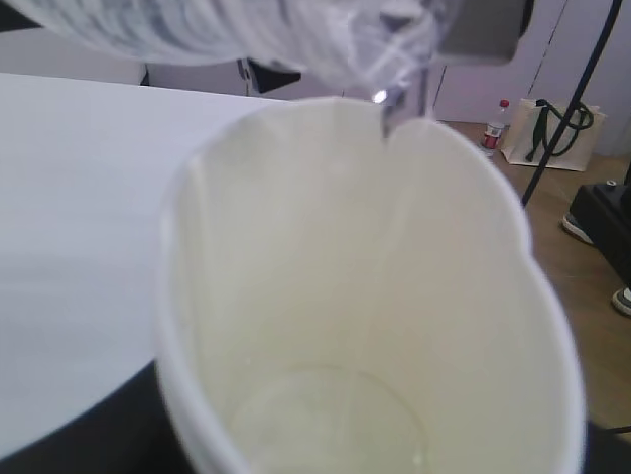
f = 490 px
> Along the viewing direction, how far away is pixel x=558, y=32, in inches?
78.9 in.
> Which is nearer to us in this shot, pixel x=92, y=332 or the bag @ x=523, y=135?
Pixel x=92, y=332.
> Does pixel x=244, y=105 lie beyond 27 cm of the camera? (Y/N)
Y.
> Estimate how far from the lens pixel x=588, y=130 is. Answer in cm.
202.2 cm.
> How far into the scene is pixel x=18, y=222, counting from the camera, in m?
0.286 m.
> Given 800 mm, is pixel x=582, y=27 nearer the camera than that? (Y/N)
N.
